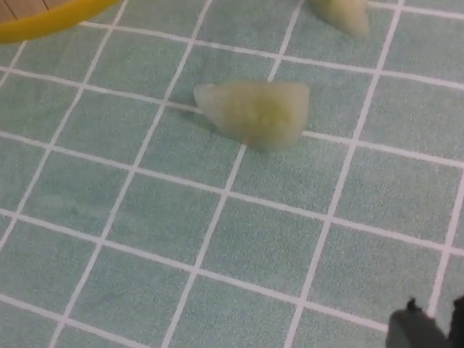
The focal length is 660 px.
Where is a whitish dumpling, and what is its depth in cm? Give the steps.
Position in the image: (258, 110)
Edges: (251, 81), (251, 146)
Span in pixels = 146 - 81 = 65 px
Real span ≈ 3.0 cm
Depth = focal length × real span / span in pixels = 660 × 3.0 / 65 = 30.5 cm
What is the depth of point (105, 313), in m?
0.295
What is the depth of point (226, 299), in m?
0.285
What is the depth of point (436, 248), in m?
0.274
